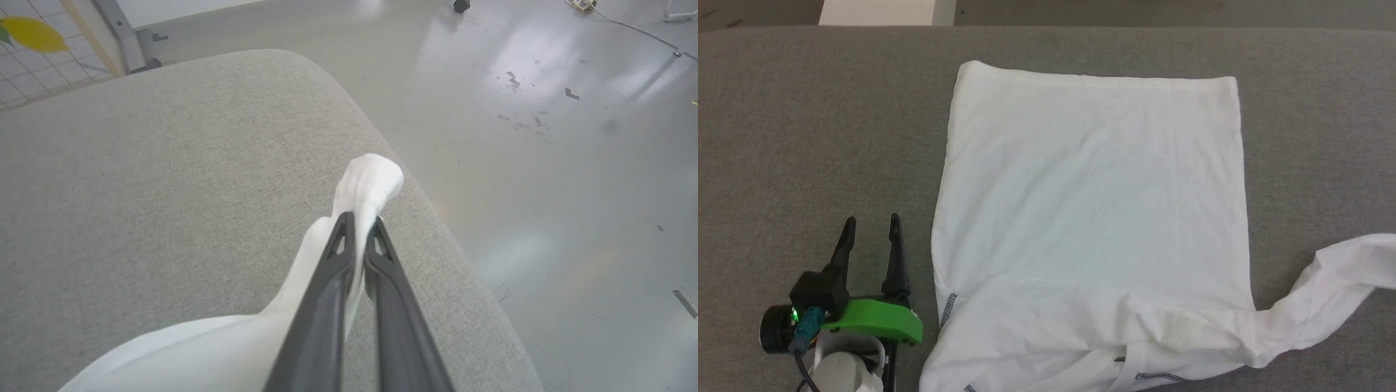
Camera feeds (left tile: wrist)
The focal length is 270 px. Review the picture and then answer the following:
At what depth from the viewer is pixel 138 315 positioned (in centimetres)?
17.5

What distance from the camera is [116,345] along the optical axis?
6.46 inches

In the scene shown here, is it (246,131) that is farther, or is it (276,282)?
(246,131)

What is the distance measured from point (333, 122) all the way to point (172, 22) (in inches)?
32.32

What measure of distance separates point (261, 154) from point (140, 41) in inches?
33.55

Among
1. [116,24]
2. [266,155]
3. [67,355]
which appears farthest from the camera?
[116,24]

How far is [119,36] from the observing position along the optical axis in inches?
26.64

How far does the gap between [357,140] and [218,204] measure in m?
0.147

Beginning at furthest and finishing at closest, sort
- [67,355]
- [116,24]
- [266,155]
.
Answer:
1. [116,24]
2. [266,155]
3. [67,355]

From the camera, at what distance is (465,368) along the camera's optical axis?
18.4 centimetres

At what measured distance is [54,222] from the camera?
7.84 inches

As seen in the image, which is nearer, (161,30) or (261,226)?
(261,226)

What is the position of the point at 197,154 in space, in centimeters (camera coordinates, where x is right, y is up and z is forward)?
(-13.9, 3.8, 24.6)

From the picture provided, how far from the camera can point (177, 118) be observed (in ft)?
0.878

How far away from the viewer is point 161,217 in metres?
0.210

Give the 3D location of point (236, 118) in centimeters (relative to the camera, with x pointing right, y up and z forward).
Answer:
(-11.7, 8.1, 27.8)

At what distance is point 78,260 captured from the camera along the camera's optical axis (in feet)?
0.617

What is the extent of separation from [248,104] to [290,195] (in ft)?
0.419

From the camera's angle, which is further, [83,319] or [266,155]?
[266,155]

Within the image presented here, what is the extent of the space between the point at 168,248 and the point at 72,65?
0.727m

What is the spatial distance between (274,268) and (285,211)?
49mm

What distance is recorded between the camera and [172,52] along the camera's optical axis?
2.744 ft

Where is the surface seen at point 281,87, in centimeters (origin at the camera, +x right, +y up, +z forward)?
(-7.7, 12.5, 31.1)
